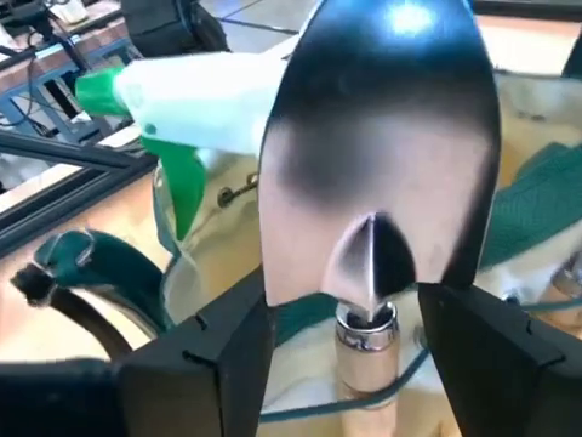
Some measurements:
- measured depth of the surface at (193, 83): 4 inches
- measured depth of the surface at (363, 233): 3 inches
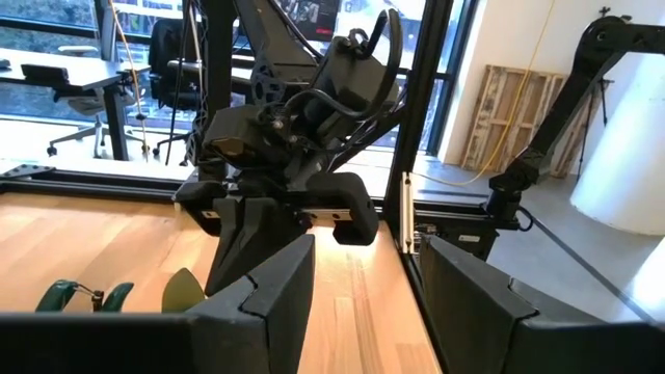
- measured depth of the surface at (204, 89): 21 inches
- measured depth of the surface at (85, 125): 122 inches
